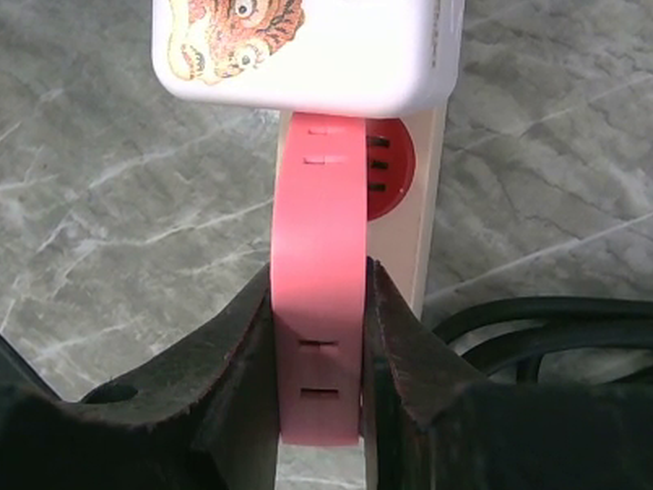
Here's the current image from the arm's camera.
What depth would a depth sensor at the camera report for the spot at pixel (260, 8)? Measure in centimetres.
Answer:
11.7 cm.
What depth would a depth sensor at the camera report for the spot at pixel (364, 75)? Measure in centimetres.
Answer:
11.8 cm.
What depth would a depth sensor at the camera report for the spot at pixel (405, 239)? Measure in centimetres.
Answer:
18.4 cm.
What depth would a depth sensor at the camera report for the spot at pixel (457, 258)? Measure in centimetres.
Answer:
21.2 cm.
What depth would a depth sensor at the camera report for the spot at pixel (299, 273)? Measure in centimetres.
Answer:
11.8 cm.
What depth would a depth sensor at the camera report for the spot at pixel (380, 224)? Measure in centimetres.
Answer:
17.8 cm.
